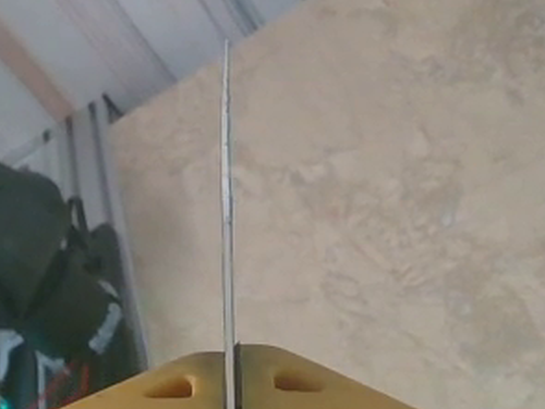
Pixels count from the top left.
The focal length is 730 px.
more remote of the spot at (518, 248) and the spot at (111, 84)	The spot at (111, 84)
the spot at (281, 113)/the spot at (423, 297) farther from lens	The spot at (281, 113)
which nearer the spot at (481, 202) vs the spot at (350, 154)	The spot at (481, 202)
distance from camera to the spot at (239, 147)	23.7 inches
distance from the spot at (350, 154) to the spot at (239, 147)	4.3 inches
